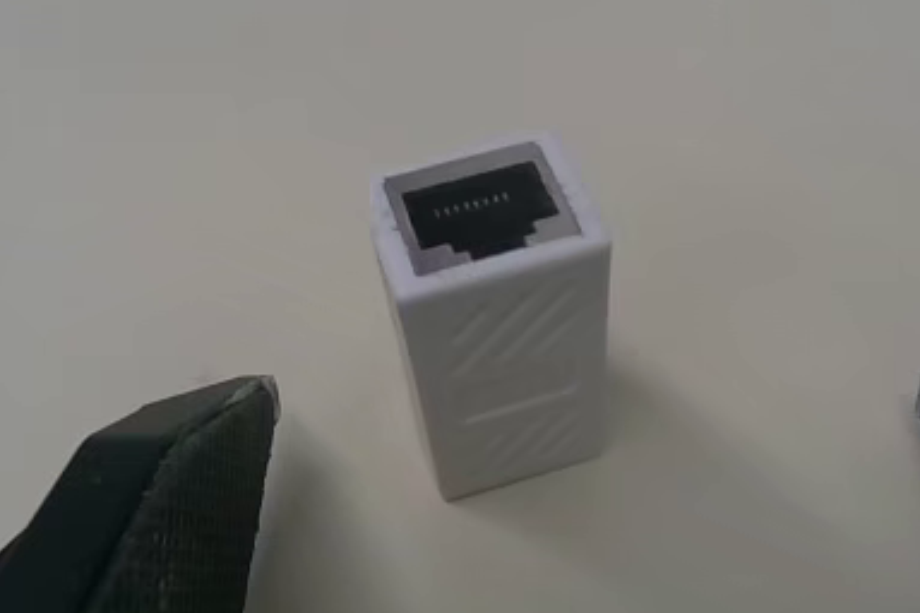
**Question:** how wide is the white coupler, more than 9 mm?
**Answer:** yes

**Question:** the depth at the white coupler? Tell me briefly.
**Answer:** Relative to the camera, the white coupler sits at a depth of 88 mm.

